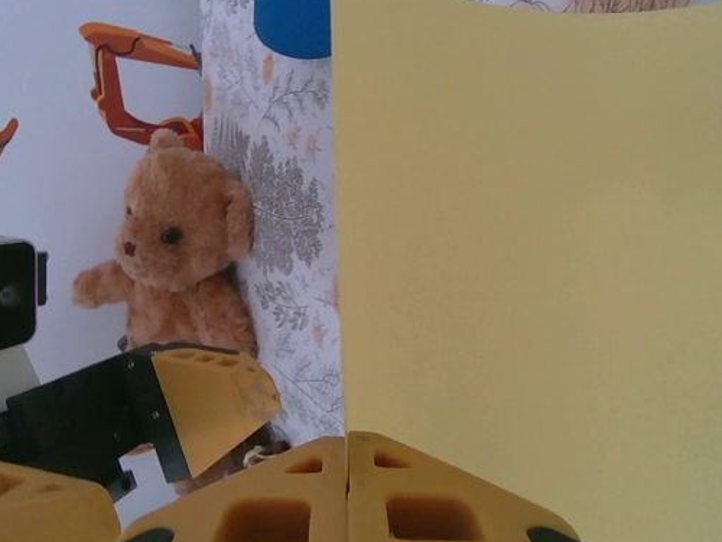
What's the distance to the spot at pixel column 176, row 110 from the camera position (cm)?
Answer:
about 63.1 cm
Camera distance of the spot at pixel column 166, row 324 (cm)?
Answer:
about 51.0 cm
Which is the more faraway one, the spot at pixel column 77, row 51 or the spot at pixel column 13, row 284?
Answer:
the spot at pixel column 77, row 51
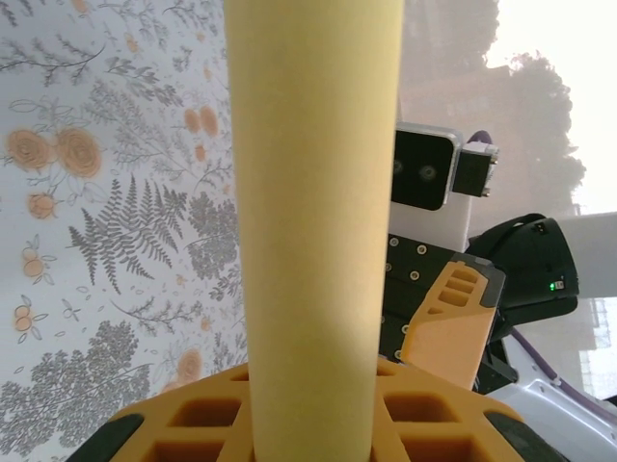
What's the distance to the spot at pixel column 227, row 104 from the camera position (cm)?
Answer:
about 54.6 cm
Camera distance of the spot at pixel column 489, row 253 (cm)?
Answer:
about 26.1 cm
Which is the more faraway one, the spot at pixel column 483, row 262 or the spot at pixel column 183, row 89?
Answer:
the spot at pixel column 183, row 89
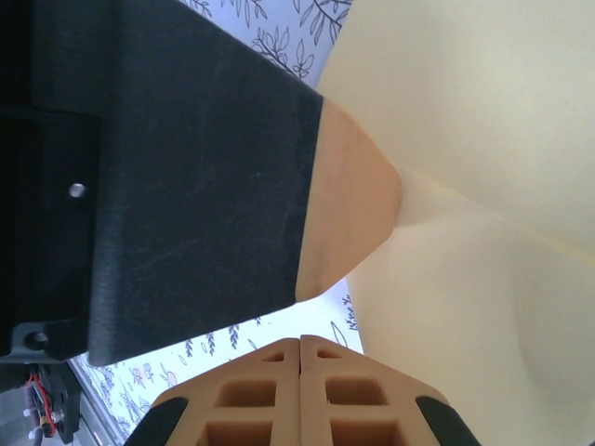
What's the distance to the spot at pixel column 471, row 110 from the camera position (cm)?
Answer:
about 8.0 cm
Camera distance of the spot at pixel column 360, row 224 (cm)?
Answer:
about 7.5 cm
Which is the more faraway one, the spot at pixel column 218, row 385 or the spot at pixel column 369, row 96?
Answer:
the spot at pixel column 369, row 96
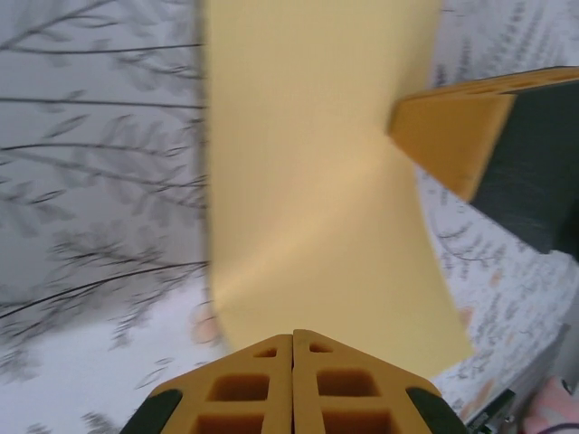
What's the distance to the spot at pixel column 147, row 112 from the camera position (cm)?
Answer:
about 8.4 cm
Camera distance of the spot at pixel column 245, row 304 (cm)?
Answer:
about 12.3 cm
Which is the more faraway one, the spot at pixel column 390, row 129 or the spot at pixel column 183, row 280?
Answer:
the spot at pixel column 390, row 129
